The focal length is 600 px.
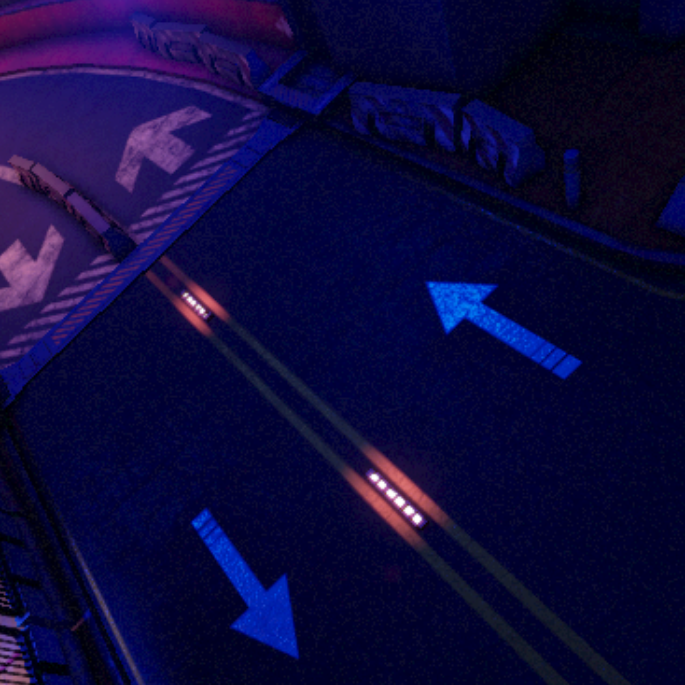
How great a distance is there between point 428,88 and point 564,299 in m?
5.44

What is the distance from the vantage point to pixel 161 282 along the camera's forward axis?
13349mm

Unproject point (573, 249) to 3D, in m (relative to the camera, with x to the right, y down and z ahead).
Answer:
(3.54, -1.38, 10.13)

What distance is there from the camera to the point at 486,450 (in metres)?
8.70

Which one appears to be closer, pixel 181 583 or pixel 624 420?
pixel 624 420

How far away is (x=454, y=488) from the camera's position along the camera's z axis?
8.53 meters

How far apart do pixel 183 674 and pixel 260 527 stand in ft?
8.02

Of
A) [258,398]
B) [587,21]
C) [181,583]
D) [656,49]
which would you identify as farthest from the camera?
[587,21]

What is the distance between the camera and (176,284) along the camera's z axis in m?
13.1

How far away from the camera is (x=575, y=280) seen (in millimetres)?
9794

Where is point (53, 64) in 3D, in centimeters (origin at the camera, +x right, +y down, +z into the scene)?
(-1091, -1028, 2235)

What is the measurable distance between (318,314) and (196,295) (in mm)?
3080

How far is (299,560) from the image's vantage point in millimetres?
8627

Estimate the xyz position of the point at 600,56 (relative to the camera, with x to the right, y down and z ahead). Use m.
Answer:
(4.48, -5.00, 12.02)

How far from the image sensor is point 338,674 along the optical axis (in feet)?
24.8

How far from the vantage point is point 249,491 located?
9.57 meters

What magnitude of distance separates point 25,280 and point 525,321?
12.8m

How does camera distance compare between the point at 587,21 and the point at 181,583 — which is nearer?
the point at 181,583

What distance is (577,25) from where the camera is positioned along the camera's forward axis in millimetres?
12673

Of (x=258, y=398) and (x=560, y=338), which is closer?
(x=560, y=338)

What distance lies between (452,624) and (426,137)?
881 centimetres

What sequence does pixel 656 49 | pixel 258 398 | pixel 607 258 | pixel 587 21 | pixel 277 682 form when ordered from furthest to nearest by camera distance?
pixel 587 21 → pixel 656 49 → pixel 258 398 → pixel 607 258 → pixel 277 682

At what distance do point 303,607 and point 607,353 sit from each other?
560 centimetres
